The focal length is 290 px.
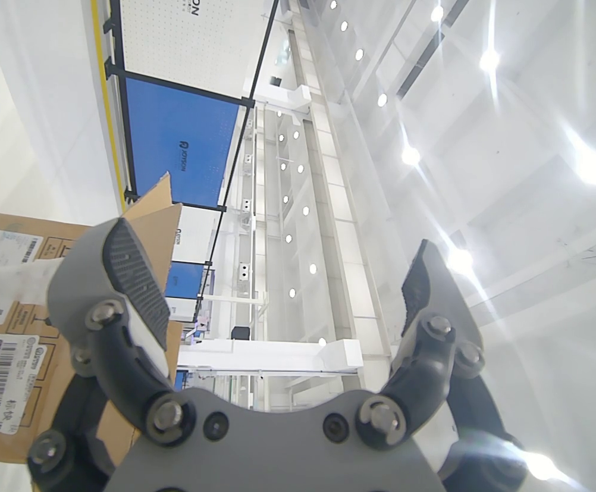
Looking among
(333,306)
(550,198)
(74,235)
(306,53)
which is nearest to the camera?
(74,235)

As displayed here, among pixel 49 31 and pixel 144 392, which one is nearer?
pixel 144 392

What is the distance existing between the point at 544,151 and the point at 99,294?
4833mm

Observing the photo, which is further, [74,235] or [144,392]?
[74,235]

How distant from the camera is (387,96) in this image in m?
5.715

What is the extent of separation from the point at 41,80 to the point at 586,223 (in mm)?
5137

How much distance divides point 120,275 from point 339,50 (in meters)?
8.634

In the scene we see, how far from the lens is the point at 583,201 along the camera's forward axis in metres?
3.296

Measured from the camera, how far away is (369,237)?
20.232ft

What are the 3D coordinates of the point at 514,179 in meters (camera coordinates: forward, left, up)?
(3.886, -2.912, 0.889)

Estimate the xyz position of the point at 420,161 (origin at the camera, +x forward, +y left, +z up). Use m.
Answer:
(5.187, -2.212, 1.528)

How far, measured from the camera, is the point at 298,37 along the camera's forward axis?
7.867 meters

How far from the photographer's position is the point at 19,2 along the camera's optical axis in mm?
946

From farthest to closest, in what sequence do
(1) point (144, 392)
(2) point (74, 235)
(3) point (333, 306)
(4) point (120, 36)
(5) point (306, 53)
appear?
(5) point (306, 53) > (3) point (333, 306) > (4) point (120, 36) > (2) point (74, 235) > (1) point (144, 392)

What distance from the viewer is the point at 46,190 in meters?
0.425

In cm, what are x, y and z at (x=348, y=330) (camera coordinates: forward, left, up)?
(603.0, -102.3, -172.2)

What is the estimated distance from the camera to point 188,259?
4.084 metres

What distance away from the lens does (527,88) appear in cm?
362.8

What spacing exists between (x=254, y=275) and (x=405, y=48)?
6.082m

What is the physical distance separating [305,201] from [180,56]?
5.794 m

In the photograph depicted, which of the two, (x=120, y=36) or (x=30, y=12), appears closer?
(x=30, y=12)

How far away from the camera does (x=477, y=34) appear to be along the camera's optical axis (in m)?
4.081

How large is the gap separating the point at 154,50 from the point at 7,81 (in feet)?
3.865
